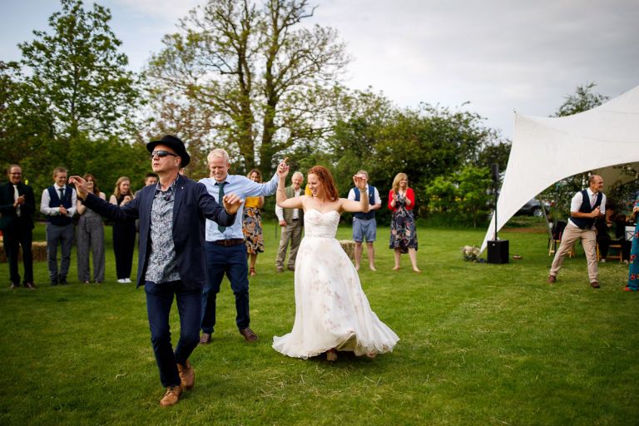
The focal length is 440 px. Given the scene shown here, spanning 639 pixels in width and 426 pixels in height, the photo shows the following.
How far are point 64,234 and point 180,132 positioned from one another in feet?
55.8

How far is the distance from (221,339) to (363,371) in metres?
2.01

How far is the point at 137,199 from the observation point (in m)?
3.80

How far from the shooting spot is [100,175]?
14609 millimetres

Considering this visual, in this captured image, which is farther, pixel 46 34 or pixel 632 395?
pixel 46 34

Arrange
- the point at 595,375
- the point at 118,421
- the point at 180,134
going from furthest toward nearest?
the point at 180,134
the point at 595,375
the point at 118,421

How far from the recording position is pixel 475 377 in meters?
4.16

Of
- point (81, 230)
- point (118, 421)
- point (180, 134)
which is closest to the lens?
point (118, 421)

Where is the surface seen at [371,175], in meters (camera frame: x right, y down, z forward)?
(3.15, -2.24, 26.48)

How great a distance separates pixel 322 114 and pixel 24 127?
51.4ft

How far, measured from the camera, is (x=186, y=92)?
24.8m

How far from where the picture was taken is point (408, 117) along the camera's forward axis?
28.1 metres

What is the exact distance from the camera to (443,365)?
4480mm

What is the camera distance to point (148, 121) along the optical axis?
55.2 feet

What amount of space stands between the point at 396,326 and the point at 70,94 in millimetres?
13512

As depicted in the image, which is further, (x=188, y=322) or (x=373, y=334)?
(x=373, y=334)

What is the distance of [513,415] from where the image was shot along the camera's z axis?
3.40m

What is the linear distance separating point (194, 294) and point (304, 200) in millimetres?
1838

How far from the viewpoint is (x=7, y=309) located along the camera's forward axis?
269 inches

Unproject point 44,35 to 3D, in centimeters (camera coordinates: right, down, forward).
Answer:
(-866, -559, 1377)

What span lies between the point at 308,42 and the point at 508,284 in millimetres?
20903

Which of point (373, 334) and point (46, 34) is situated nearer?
point (373, 334)

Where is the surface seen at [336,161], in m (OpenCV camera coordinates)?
(1.05, -3.16, 27.02)
